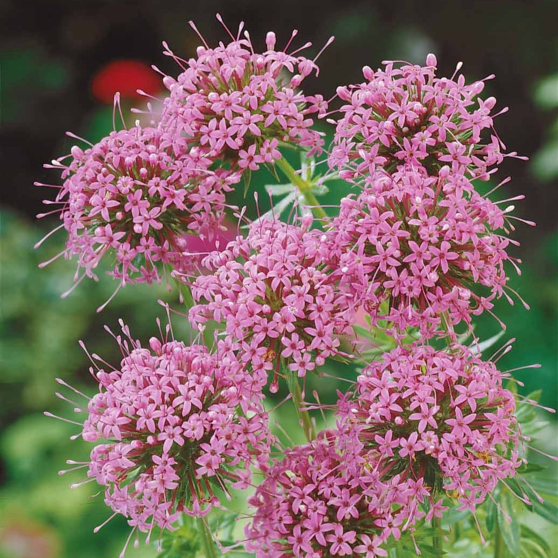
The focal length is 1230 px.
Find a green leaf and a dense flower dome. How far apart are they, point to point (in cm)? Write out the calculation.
Green leaf: at (279, 207), depth ≈ 34.7 cm
Dense flower dome: at (171, 432), depth ≈ 29.3 cm
Offset in the image plane ≈ 6.3 cm
Depth offset = 34.7 - 29.3 = 5.4 cm
Distance = sqrt(offset in the image plane^2 + depth offset^2) = sqrt(6.3^2 + 5.4^2) = 8.3 cm
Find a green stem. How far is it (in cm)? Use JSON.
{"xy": [299, 409], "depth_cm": 30.6}
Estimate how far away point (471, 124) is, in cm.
31.3
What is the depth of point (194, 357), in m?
0.307
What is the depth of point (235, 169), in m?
0.327
